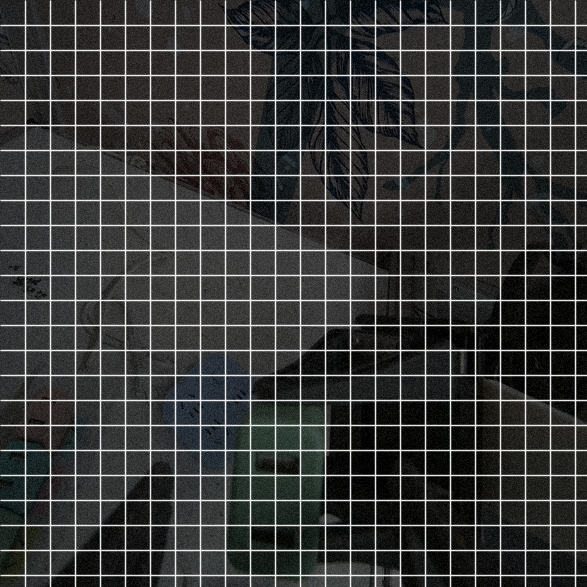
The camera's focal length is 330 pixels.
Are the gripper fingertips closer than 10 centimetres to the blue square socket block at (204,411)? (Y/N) N.
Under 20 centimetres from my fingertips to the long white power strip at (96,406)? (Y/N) N.
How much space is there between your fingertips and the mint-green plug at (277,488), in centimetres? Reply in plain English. Around 0.4 centimetres to the mint-green plug at (277,488).
